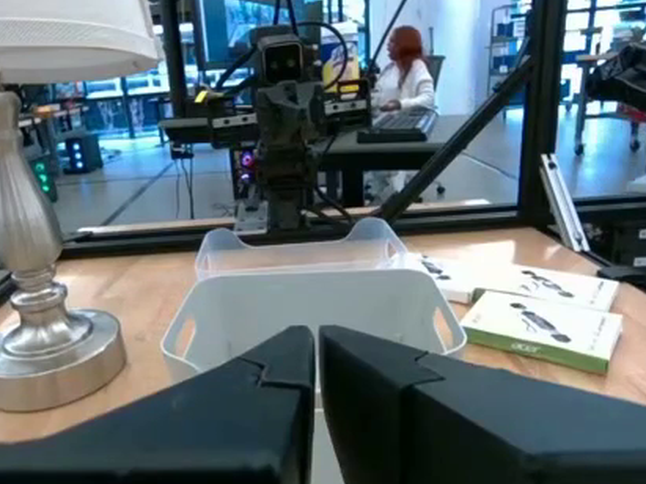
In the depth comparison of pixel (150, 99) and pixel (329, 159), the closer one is pixel (329, 159).
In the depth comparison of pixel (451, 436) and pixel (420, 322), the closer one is pixel (451, 436).
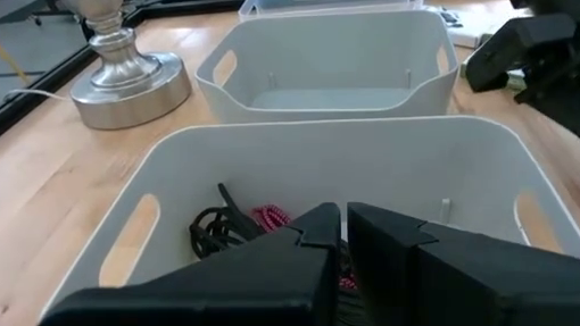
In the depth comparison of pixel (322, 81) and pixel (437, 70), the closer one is pixel (437, 70).
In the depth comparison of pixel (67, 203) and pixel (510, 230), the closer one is pixel (510, 230).
